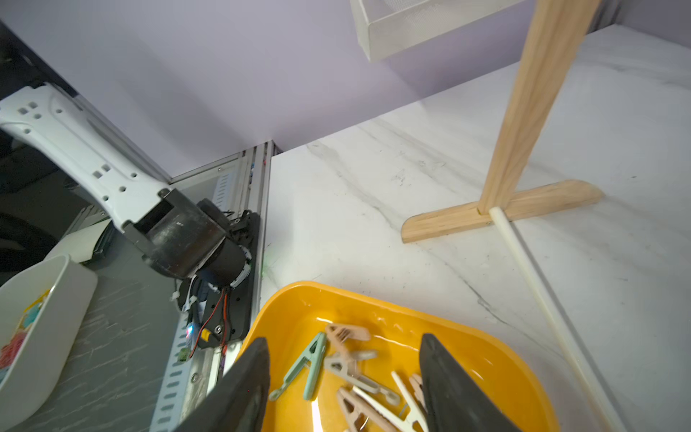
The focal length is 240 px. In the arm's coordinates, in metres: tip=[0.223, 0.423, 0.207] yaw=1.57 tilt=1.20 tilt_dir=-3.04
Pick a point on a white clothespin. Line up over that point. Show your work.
White clothespin: at (416, 417)
Where the gripper would land: (391, 403)
Offset right in the image ≈ 0.021 m
Offset up in the image ≈ -0.010 m
Image right, in the arm's axes = (cos(yaw), sin(yaw)) = (cos(1.57), sin(1.57)) = (0.001, 1.000)
Image up, in the arm's axes = (-sin(yaw), cos(yaw)) = (-1.000, 0.001)
Move = offset right × image right + offset up × image up = 0.021 × (0.001, 1.000) + (-0.010) × (-1.000, 0.001) = (0.010, 0.021) m
Goal = tip + move = (0.223, 0.423) + (0.010, 0.021) = (0.233, 0.444) m
Distance to move = √(0.010² + 0.021²) = 0.023 m
Lined up to begin with (within 0.02 m)? 0.023 ≥ 0.02, so no
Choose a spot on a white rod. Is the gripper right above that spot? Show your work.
White rod: at (577, 359)
Where the gripper would land: (391, 403)
Offset right in the image ≈ 0.157 m
Offset up in the image ≈ 0.024 m
Image right, in the arm's axes = (cos(yaw), sin(yaw)) = (cos(1.57), sin(1.57)) = (0.001, 1.000)
Image up, in the arm's axes = (-sin(yaw), cos(yaw)) = (-1.000, 0.001)
Move = offset right × image right + offset up × image up = 0.157 × (0.001, 1.000) + 0.024 × (-1.000, 0.001) = (-0.024, 0.157) m
Goal = tip + move = (0.223, 0.423) + (-0.024, 0.157) = (0.199, 0.580) m
Distance to move = √((-0.024)² + 0.157²) = 0.159 m
Lined up (within 0.02 m)? 0.159 ≥ 0.02, so no
